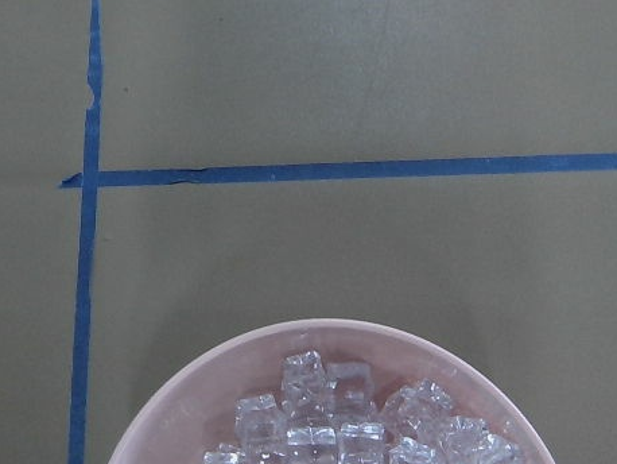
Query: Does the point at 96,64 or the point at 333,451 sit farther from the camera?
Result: the point at 96,64
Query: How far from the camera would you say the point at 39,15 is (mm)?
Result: ~403 millimeters
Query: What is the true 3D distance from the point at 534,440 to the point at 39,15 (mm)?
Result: ~380 millimeters
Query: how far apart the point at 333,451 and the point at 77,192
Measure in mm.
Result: ~217 millimeters
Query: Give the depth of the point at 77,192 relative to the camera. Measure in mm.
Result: ~385 millimeters
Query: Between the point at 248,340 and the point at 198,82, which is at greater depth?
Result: the point at 198,82
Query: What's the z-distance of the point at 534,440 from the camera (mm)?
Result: ~255 millimeters
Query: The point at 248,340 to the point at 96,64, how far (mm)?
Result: ~228 millimeters
